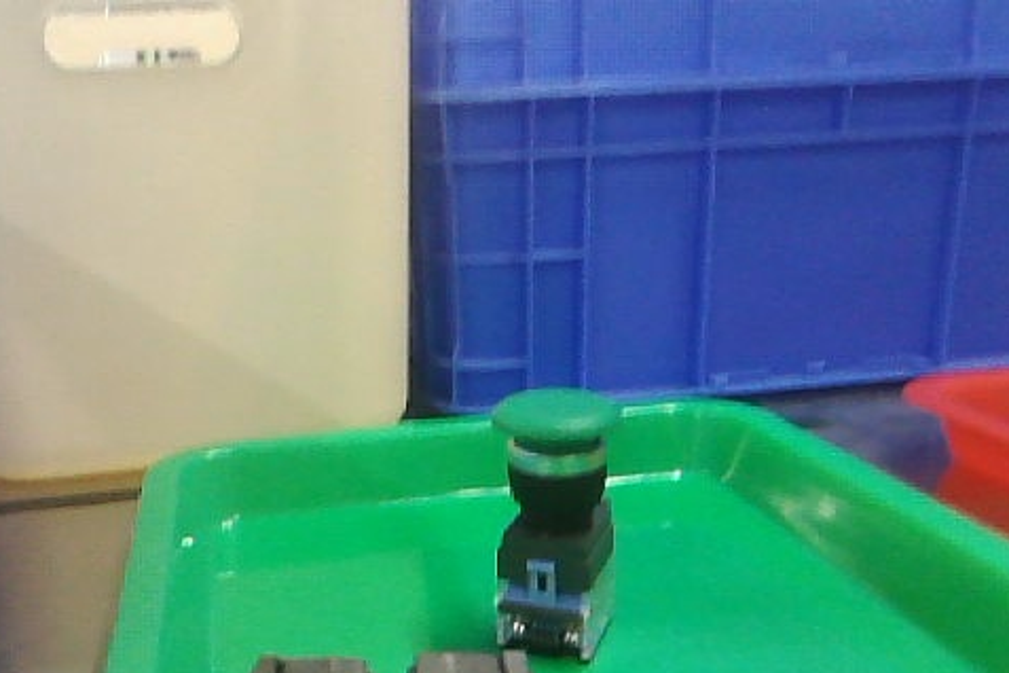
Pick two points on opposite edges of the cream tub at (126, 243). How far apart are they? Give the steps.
Real size ≈ 17.4 cm
Edge pixels: (126, 70), (126, 470)
Size in the image = 470 - 70 = 400 px
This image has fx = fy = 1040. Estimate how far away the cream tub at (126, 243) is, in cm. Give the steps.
Depth = focal length · real size / size in the image = 1040 · 17.4 / 400 = 45.2 cm
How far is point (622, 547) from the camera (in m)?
0.39
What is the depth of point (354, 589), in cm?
36.5
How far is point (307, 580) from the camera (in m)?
0.37
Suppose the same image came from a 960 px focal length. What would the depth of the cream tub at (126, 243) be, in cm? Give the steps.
Depth = focal length · real size / size in the image = 960 · 17.4 / 400 = 41.8 cm
